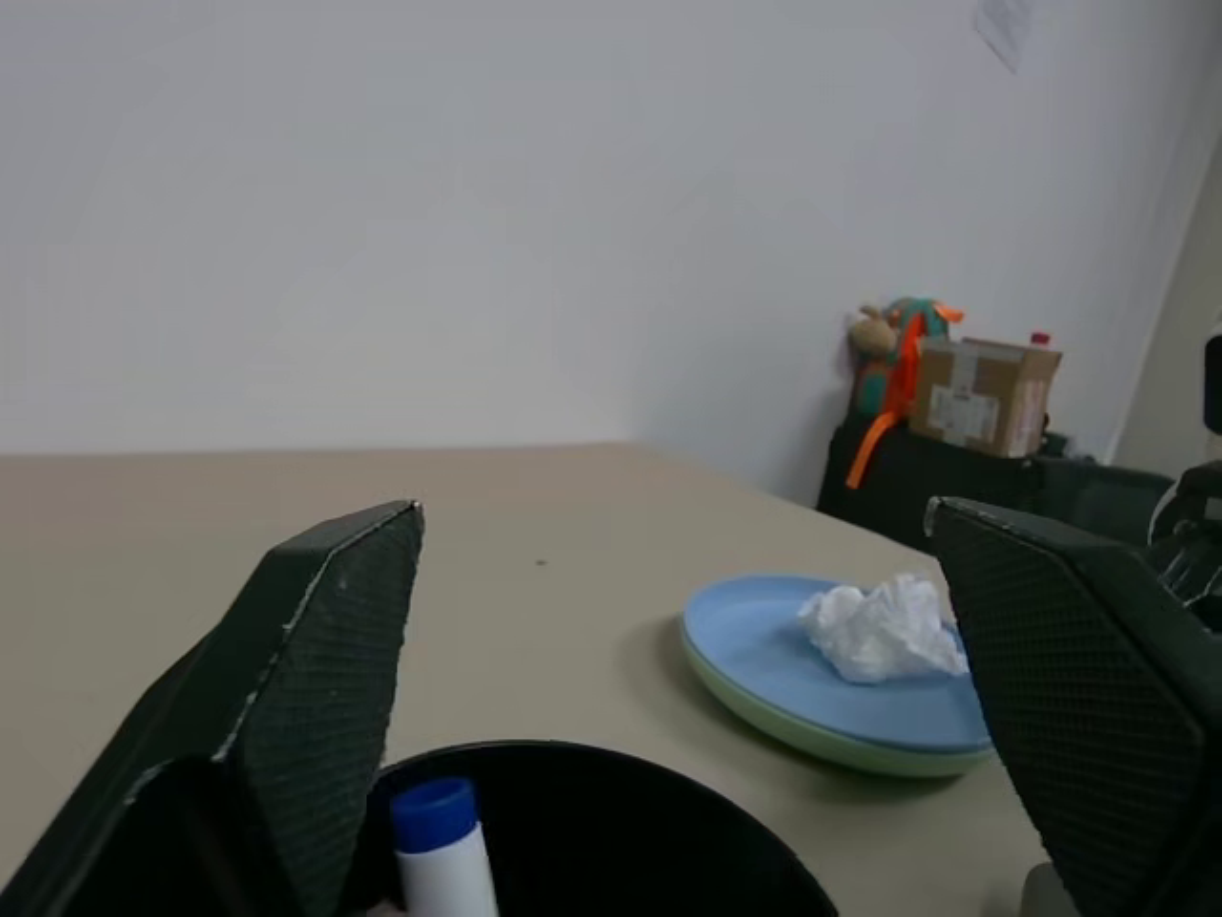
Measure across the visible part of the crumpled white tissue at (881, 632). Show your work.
Physical size ≈ 4.9 cm
Endpoints: (873, 589), (890, 679)
Size in pixels = sqrt((890 - 873)^2 + (679 - 589)^2) = 92 px
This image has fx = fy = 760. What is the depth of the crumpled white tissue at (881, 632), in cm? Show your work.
Depth = focal length * physical size / size in pixels = 760 * 4.9 / 92 = 40.5 cm
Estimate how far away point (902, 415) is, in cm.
113.8
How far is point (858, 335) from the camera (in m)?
1.167
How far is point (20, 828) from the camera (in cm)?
21.5
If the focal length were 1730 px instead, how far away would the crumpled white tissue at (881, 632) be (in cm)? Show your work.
Depth = focal length * physical size / size in pixels = 1730 * 4.9 / 92 = 92.1 cm
